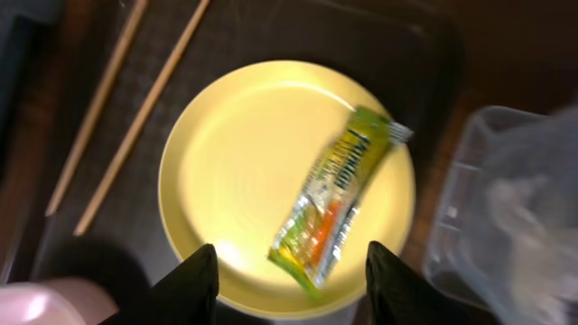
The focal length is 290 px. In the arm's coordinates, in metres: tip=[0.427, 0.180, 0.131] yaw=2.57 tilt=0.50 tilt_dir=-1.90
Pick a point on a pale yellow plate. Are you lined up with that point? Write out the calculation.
Pale yellow plate: pixel (259, 122)
Where the gripper would land: (308, 218)
Offset right in the picture ≈ -0.040 m
Offset up in the picture ≈ 0.073 m
Picture right, in the arm's axes = (cos(yaw), sin(yaw)) = (cos(2.57), sin(2.57)) = (-0.841, 0.541)
Picture up, in the arm's axes = (-sin(yaw), cos(yaw)) = (-0.541, -0.841)
Move = offset right × picture right + offset up × picture up = -0.040 × (-0.841, 0.541) + 0.073 × (-0.541, -0.841) = (-0.006, -0.083) m
Goal = tip + move = (0.427, 0.180) + (-0.006, -0.083) = (0.421, 0.097) m
Length of the move = √((-0.006)² + (-0.083)²) = 0.083 m
Lined up (within 0.02 m)? 0.083 ≥ 0.02, so no
